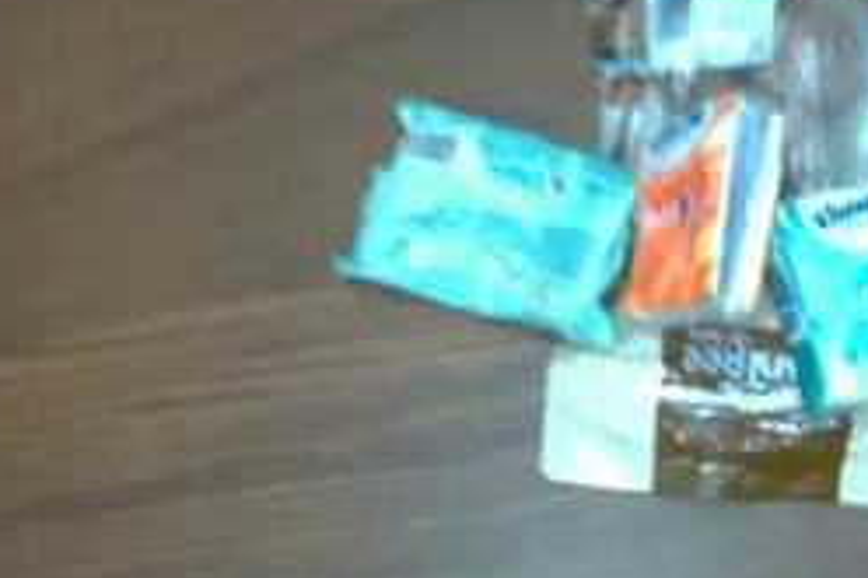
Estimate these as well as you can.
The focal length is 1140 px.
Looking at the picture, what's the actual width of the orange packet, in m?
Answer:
0.047
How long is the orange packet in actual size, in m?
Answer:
0.077
